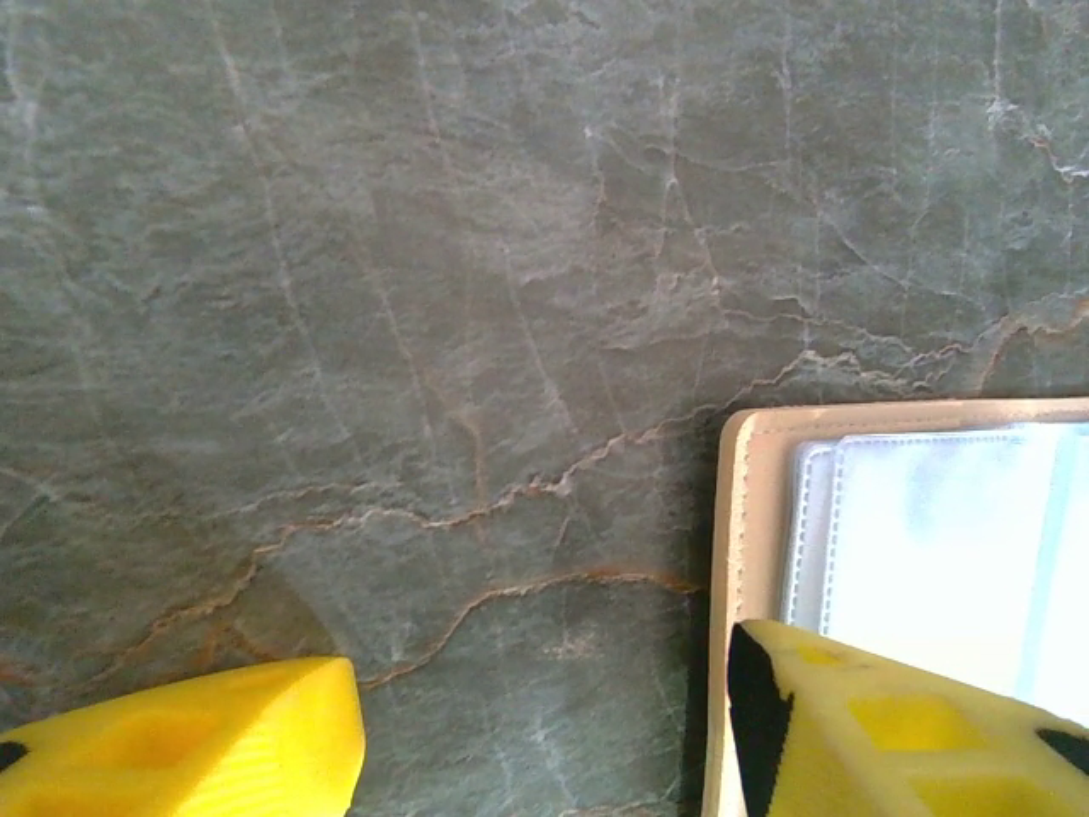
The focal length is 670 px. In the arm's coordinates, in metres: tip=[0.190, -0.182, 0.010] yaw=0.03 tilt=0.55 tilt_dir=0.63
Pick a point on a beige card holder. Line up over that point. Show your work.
Beige card holder: at (761, 438)
Where the gripper would land: (525, 638)
Offset right in the image ~ 0.037 m
Offset up in the image ~ 0.028 m
Image right, in the arm's axes = (cos(yaw), sin(yaw)) = (cos(0.03), sin(0.03)) = (1.000, 0.030)
Image up, in the arm's axes = (-sin(yaw), cos(yaw)) = (-0.030, 1.000)
Move = offset right * image right + offset up * image up = 0.037 * (1.000, 0.030) + 0.028 * (-0.030, 1.000) = (0.036, 0.029) m
Target = tip + move = (0.190, -0.182) + (0.036, 0.029) = (0.226, -0.153) m
Length of the move = sqrt(0.036**2 + 0.029**2) = 0.046 m
Lined up before the move (within 0.02 m)? 0.046 >= 0.02, so no
